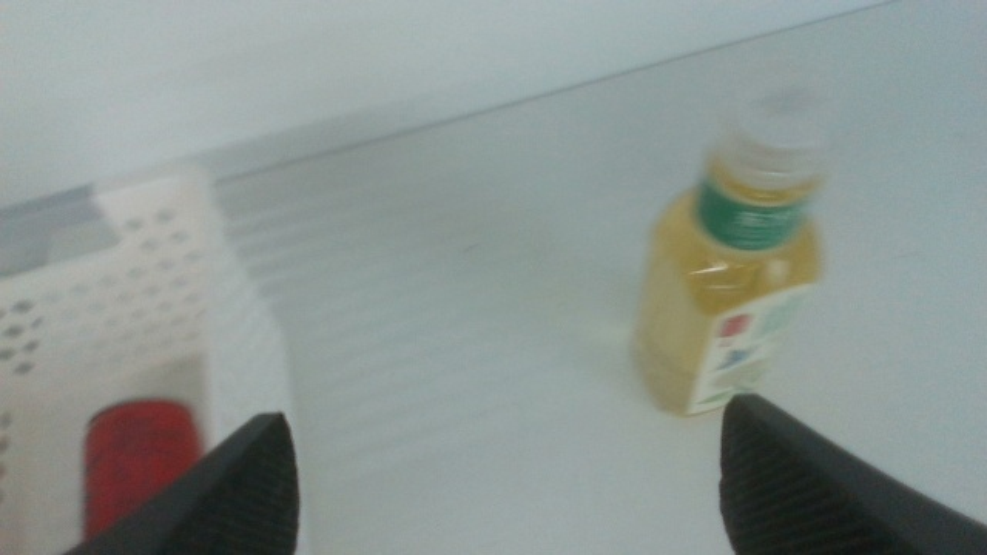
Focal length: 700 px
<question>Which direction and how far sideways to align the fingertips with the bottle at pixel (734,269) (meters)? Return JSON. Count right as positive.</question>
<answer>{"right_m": 0.089}</answer>
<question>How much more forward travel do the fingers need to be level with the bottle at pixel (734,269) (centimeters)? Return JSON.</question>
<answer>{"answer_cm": 15.2}</answer>
